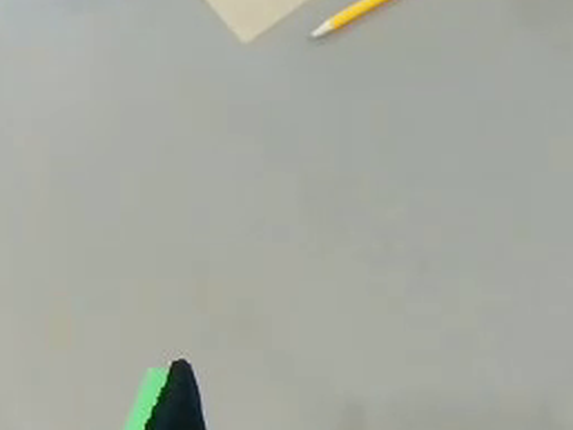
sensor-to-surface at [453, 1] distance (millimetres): 508
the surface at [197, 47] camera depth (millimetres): 530
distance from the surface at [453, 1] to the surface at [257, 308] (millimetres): 234
